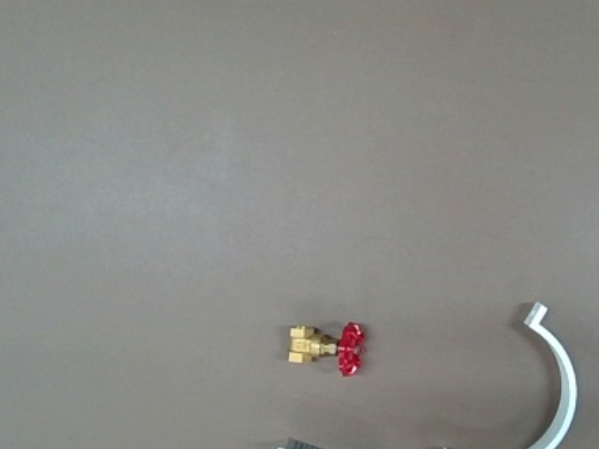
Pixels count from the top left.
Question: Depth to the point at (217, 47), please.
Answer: approximately 640 mm

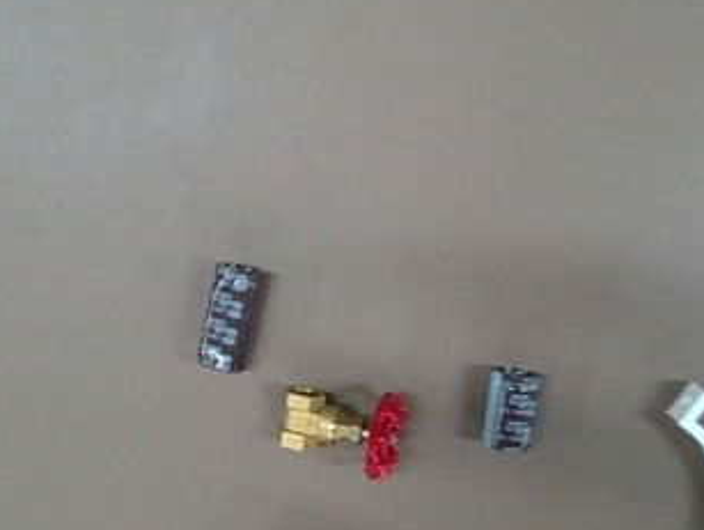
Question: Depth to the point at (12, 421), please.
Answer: approximately 554 mm

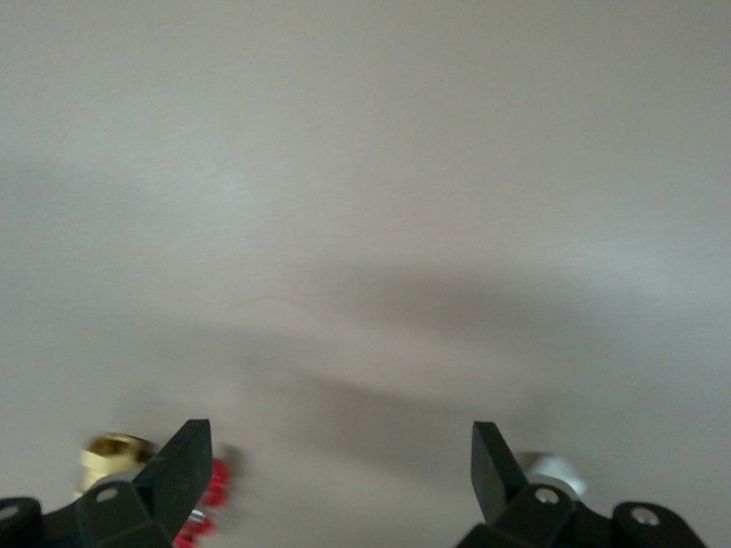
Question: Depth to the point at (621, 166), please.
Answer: approximately 235 mm

